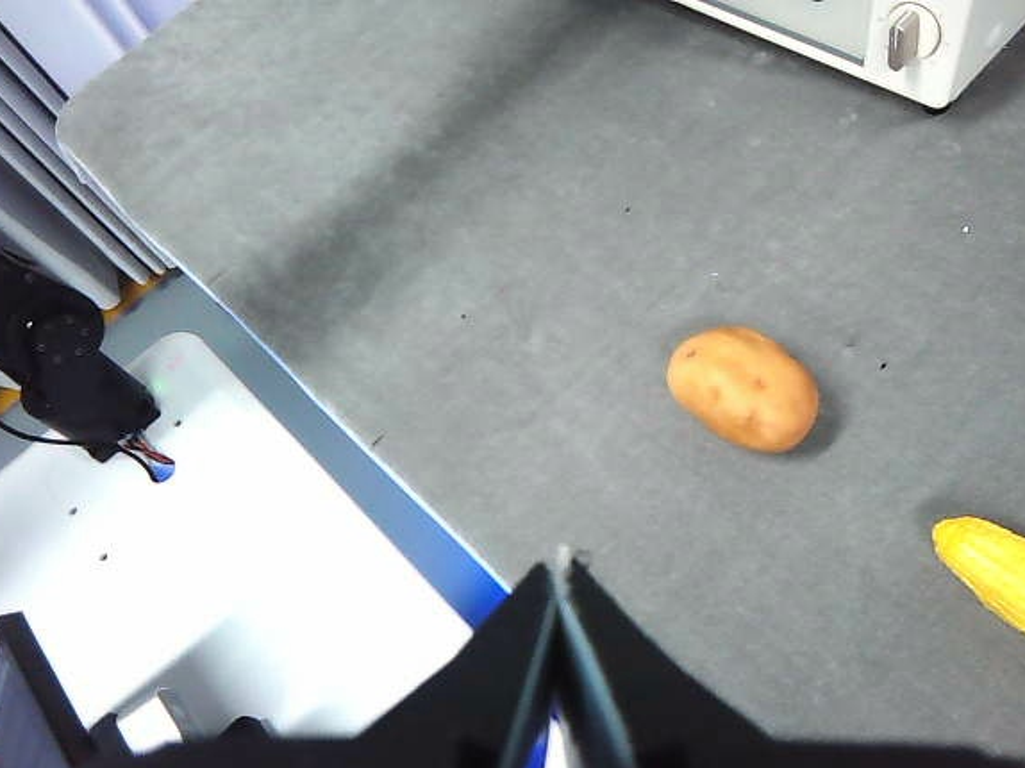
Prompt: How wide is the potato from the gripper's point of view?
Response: 6.0 centimeters

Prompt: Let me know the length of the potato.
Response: 8.8 centimeters

